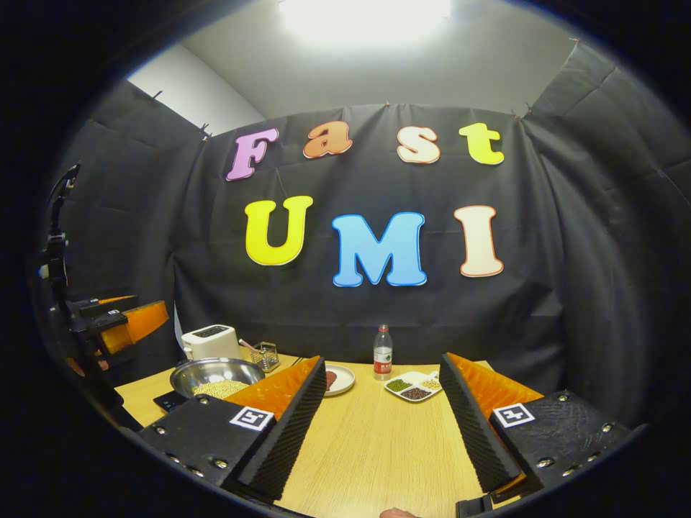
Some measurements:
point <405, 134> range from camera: 86 centimeters
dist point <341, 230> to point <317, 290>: 28 centimeters
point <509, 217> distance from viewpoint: 70 centimeters
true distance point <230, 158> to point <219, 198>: 28 centimeters
